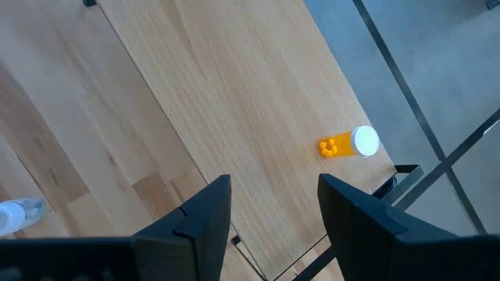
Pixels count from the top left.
For the fingers to point straight at the bottle at (21, 211), how much horizontal and vertical travel is needed?
1) 25.3 cm left / 10.4 cm down
2) 25.3 cm right / 10.4 cm down
3) 25.3 cm right / 10.4 cm up
4) 25.3 cm left / 10.4 cm up
Answer: 1
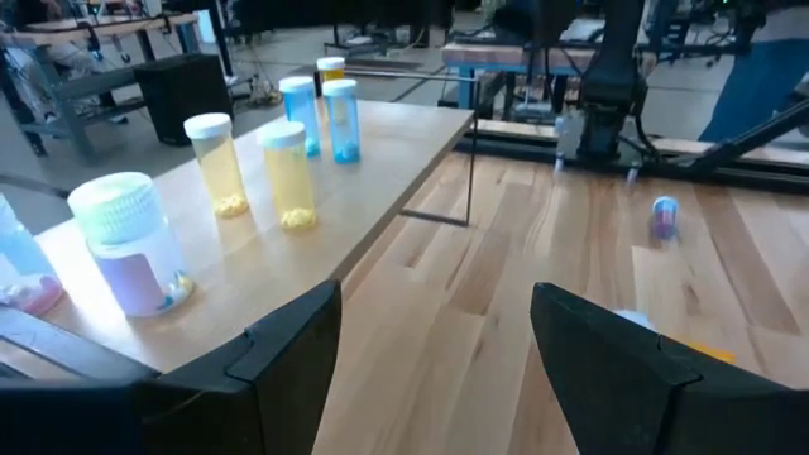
For the fingers to point straight at the bluish bottle at (296, 87), how much horizontal and vertical travel is needed?
1) 9.9 cm right / 5.1 cm down
2) 9.9 cm left / 5.1 cm down
3) 9.9 cm right / 5.1 cm up
4) 9.9 cm left / 5.1 cm up
Answer: 4
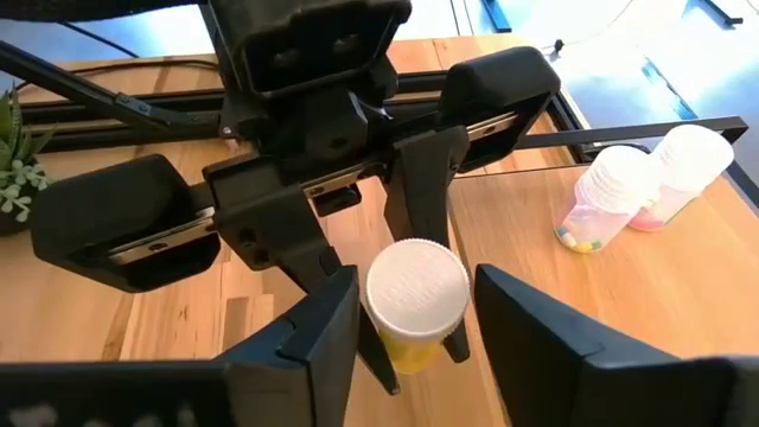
For the fingers to point straight at the bottle at (618, 184), how much horizontal and vertical travel is needed?
1) 10.5 cm right / 0.2 cm up
2) 10.5 cm left / 0.2 cm up
Answer: 1
